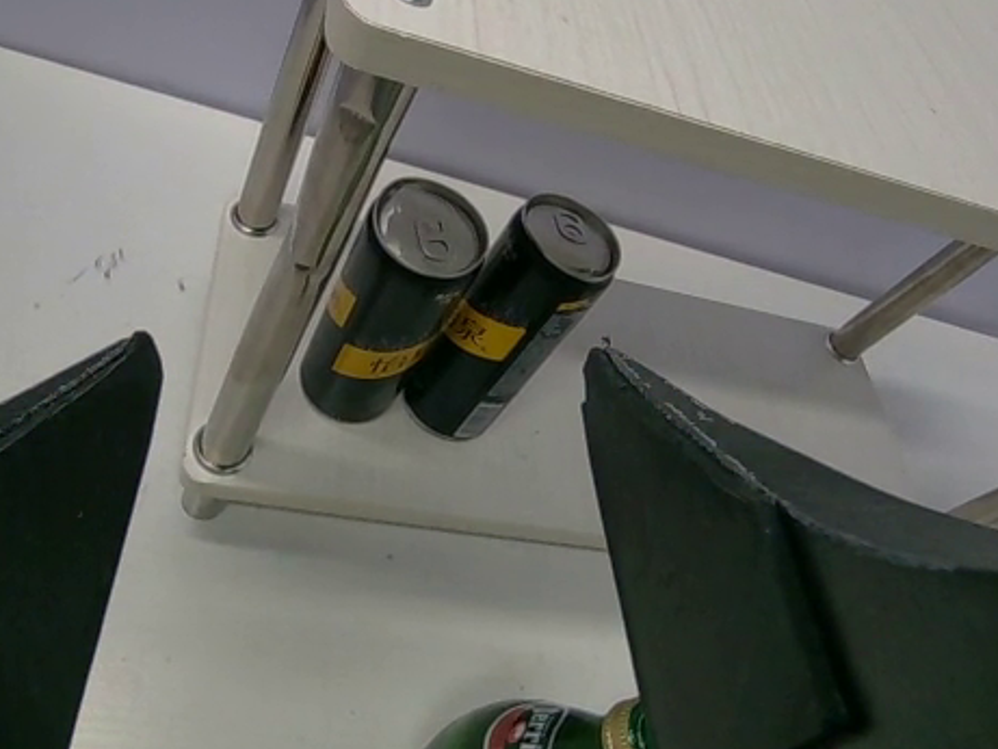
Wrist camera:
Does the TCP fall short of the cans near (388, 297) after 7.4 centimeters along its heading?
Yes
